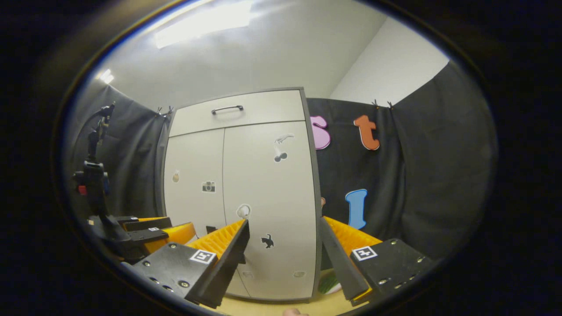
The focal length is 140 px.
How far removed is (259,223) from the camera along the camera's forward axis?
1.123ft

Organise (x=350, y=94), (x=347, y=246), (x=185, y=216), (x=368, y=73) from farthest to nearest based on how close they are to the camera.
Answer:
(x=350, y=94) > (x=368, y=73) > (x=185, y=216) > (x=347, y=246)

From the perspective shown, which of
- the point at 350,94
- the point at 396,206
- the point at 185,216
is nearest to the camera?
the point at 185,216

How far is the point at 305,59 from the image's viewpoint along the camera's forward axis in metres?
1.38

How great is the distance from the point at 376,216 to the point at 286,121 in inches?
35.45

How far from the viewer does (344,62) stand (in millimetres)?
1326

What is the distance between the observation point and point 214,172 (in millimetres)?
378

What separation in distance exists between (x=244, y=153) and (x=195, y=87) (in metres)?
2.10

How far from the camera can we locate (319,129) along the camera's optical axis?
0.80 m

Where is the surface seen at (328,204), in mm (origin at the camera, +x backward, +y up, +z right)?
(-747, -285, 271)

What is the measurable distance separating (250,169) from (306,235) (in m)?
0.26

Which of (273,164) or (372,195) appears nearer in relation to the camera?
(273,164)

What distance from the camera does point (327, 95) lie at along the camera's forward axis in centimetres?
215.6

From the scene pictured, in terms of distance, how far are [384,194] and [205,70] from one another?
2449 millimetres

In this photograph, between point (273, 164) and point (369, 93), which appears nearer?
point (273, 164)

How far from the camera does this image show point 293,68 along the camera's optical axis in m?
1.56

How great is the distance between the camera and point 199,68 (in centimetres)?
126.0

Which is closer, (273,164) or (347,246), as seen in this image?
(347,246)

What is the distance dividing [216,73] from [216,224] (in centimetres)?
204.4

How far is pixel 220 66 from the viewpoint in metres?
1.33

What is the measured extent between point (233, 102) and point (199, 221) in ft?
1.53

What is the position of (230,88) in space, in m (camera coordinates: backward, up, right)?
(-1.802, 1.263, -0.778)

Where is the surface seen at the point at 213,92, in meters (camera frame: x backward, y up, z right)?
(-1.800, 1.230, -1.071)
